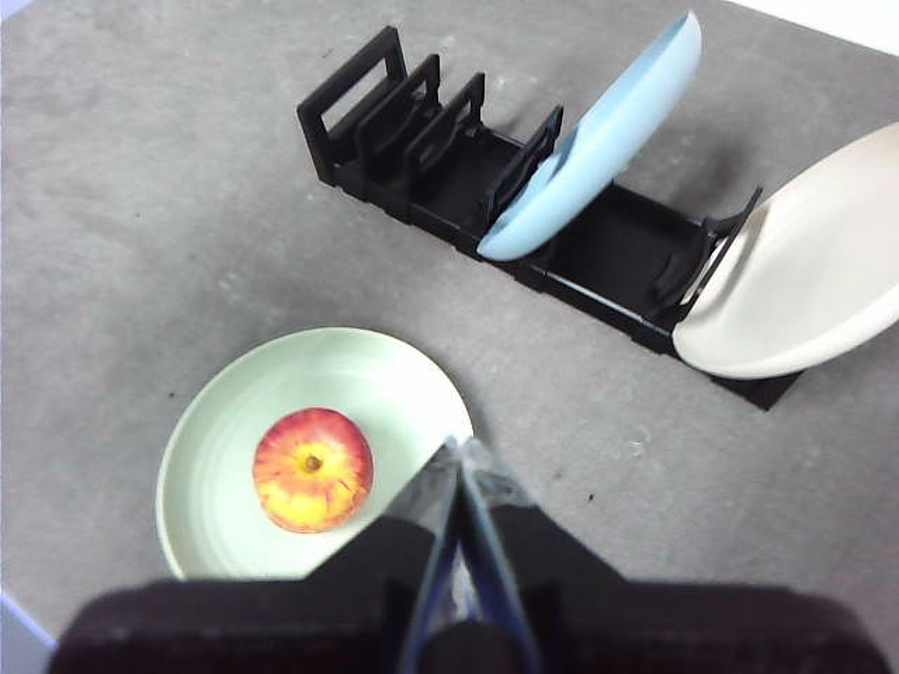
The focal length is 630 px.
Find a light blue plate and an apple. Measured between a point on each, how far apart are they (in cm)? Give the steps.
Light blue plate: at (622, 120), depth: about 33.0 cm
Apple: at (313, 469), depth: about 35.4 cm
Gap across the image: about 25.0 cm
Depth gap = 35.4 - 33.0 = 2.4 cm
Total distance = sqrt(gap across the image^2 + depth gap^2) = sqrt(25.0^2 + 2.4^2) = 25.1 cm
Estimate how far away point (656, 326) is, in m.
0.438
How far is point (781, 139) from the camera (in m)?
0.550
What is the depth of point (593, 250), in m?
0.495
